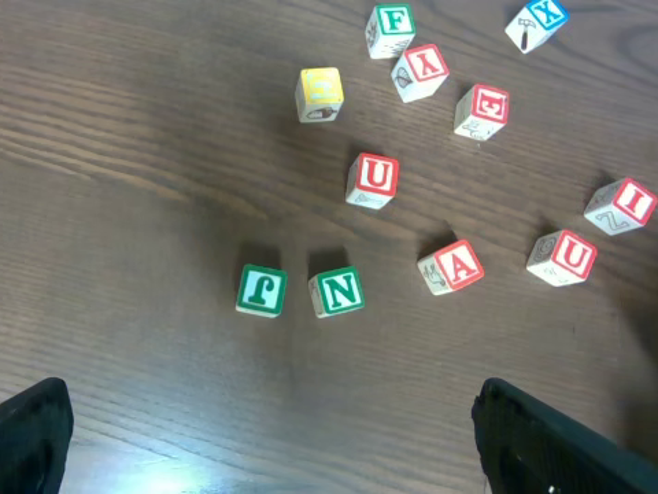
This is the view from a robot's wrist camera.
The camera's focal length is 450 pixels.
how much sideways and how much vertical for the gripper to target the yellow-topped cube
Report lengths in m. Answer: right 0.039, up 0.027
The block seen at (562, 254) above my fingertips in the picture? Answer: yes
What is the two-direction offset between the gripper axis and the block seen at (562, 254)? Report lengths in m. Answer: right 0.222, down 0.078
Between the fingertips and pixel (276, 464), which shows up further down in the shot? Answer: pixel (276, 464)
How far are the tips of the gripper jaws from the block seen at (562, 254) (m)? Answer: 0.326
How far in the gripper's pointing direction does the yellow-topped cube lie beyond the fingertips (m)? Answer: 0.293
